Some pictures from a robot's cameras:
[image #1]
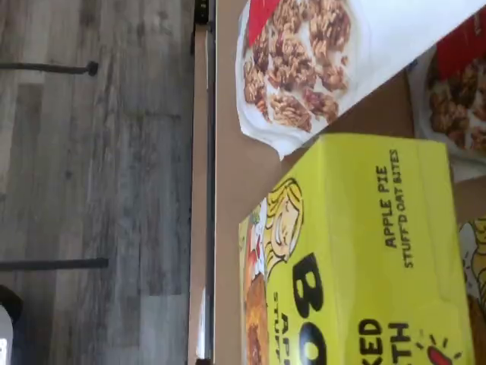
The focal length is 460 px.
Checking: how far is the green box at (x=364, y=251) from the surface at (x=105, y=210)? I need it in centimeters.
93.1cm

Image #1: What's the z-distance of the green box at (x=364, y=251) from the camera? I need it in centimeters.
14.8cm

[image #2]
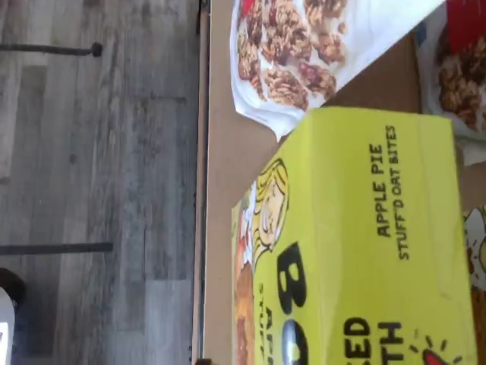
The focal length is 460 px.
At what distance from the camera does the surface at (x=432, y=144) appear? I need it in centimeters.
14.2cm

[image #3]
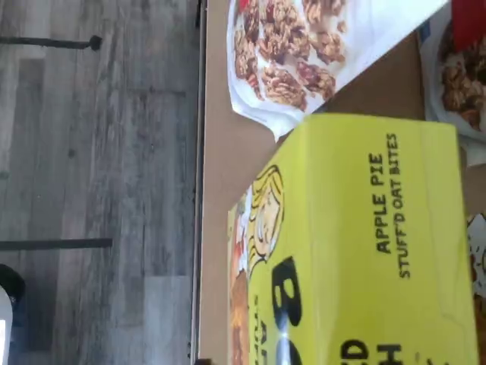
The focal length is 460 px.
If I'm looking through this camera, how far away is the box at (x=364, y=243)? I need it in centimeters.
12.4cm

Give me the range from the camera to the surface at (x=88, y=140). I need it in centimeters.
101.4cm

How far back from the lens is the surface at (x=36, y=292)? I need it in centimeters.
92.3cm

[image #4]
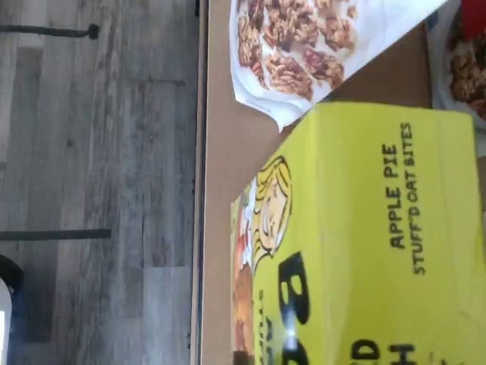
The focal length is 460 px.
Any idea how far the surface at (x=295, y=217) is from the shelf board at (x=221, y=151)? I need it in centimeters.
15.0cm

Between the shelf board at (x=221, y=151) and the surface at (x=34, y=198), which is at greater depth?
the surface at (x=34, y=198)

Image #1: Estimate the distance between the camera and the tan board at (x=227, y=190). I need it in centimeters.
30.8cm

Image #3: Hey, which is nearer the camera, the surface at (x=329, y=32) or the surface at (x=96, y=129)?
the surface at (x=329, y=32)

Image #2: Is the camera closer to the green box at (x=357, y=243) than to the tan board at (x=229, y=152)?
yep

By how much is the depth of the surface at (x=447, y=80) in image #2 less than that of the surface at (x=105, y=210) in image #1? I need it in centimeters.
71.9cm

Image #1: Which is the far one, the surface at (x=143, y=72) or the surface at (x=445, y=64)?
the surface at (x=143, y=72)

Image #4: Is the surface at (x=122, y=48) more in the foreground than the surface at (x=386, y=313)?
nope

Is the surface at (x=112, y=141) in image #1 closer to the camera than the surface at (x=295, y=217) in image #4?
nope

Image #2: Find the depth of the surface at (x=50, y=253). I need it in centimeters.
95.2cm

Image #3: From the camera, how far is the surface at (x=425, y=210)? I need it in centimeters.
12.9cm

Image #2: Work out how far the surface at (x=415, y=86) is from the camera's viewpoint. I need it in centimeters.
32.6cm

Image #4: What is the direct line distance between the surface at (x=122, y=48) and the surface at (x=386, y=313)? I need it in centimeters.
106.3cm

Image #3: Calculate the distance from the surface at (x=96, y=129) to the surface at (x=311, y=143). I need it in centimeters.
96.9cm

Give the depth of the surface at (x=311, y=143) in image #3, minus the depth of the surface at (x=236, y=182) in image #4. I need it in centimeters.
-14.4cm

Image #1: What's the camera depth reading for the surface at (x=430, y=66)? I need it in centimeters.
32.0cm

